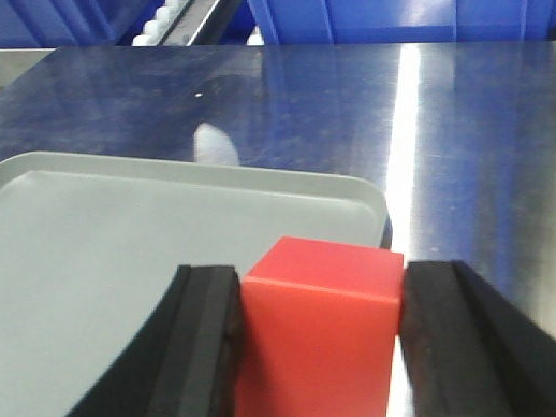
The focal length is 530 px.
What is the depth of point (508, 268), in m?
0.329
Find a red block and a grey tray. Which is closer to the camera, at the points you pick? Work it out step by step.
Red block: at (317, 350), depth ≈ 10.6 cm
Grey tray: at (139, 236), depth ≈ 39.5 cm
Comparison: 10.6 < 39.5
Closer: red block
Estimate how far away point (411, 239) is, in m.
0.366
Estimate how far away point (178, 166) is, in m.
0.445
